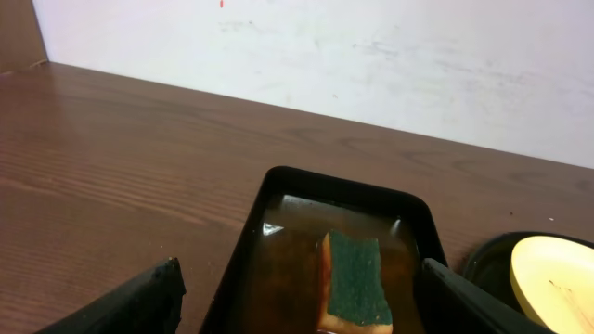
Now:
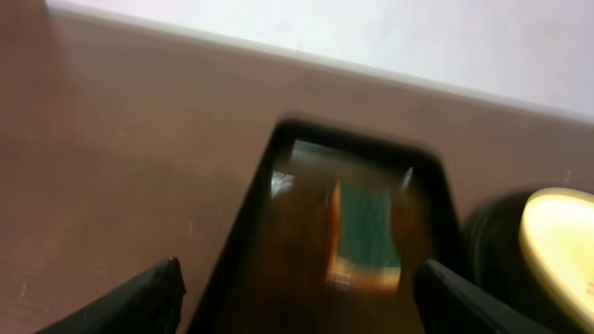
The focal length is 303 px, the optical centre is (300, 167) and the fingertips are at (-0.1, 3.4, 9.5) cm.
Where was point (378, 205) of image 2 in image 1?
[367, 251]
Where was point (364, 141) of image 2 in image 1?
[352, 188]
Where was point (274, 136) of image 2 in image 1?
[264, 184]
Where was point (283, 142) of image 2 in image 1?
[273, 191]
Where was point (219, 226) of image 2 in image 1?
[209, 278]
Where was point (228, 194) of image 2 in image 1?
[219, 245]
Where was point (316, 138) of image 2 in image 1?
[306, 186]
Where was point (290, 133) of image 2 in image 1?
[279, 180]
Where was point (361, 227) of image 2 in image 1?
[352, 275]
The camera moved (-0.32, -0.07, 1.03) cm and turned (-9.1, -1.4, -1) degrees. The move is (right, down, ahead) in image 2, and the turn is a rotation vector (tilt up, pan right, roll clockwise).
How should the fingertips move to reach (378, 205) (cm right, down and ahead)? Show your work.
Same point in image 1: (367, 251)
Lens distortion: small
Without the rotation = (367, 251) rotated by (9.1, 1.4, 1) degrees = (372, 202)
Shift in x = 372 − 378 = -6 px, too small to triangulate
Depth ≈ 30.2 cm
Right of the camera = (x − centre x) × depth ÷ focal length = (378 − 300) × 30.2 ÷ 303 = 7.8 cm
Down from the camera = (y − centre y) × depth ÷ focal length = (205 − 167) × 30.2 ÷ 303 = 3.8 cm
Offset = (right, down, depth) − fingertips = (7.8, 3.8, 30.2) − (-0.1, 3.4, 9.5) = (7.9, 0.4, 20.7) cm
Between the fingers? no
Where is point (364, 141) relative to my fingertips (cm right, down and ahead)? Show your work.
Same point in image 1: (352, 188)
Lens distortion: small
Without the rotation = (352, 188) rotated by (9.1, 1.4, 1) degrees = (360, 141)
Shift in x = 360 − 364 = -4 px, too small to triangulate
Depth ≈ 34.7 cm
Right of the camera = (x − centre x) × depth ÷ focal length = (364 − 300) × 34.7 ÷ 303 = 7.3 cm
Down from the camera = (y − centre y) × depth ÷ focal length = (141 − 167) × 34.7 ÷ 303 = -3.0 cm
Offset = (right, down, depth) − fingertips = (7.3, -3.0, 34.7) − (-0.1, 3.4, 9.5) = (7.4, -6.4, 25.2) cm
Between the fingers? no
